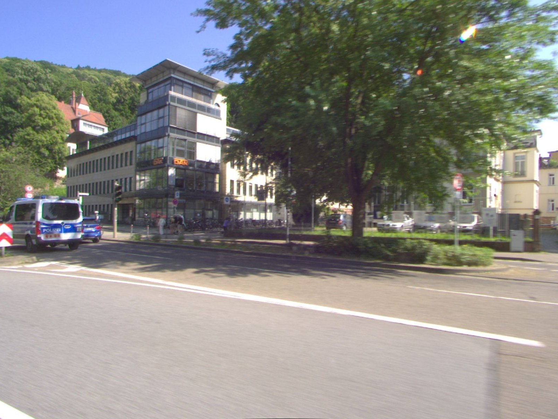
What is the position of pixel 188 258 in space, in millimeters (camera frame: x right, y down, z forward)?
(-3596, 1865, 13671)

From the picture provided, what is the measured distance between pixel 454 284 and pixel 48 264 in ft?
40.3

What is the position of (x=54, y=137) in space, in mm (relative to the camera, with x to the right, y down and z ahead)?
(-47575, -14658, 73445)

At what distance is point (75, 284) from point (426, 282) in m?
8.54

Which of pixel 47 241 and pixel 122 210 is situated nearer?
pixel 47 241

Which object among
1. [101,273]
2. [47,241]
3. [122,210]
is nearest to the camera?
[101,273]

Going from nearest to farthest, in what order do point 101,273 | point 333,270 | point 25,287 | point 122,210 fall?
1. point 25,287
2. point 101,273
3. point 333,270
4. point 122,210

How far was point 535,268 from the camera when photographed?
502 inches

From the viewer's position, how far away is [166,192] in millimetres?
37923

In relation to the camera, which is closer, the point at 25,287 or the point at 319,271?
the point at 25,287

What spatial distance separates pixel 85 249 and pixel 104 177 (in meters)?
38.7

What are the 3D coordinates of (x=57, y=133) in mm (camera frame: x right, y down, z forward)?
(-47257, -15475, 73900)

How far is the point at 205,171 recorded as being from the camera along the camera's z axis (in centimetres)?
4173

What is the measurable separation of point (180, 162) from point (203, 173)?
12.5 feet

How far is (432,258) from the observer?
39.7ft

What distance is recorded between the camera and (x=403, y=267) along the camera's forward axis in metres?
11.4

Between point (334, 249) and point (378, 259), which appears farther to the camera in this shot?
point (334, 249)

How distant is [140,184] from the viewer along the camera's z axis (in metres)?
42.4

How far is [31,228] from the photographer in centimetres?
1535

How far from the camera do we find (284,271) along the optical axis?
1042cm

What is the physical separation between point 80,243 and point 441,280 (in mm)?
15791

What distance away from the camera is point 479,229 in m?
18.7

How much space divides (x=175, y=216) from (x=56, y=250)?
52.5 ft
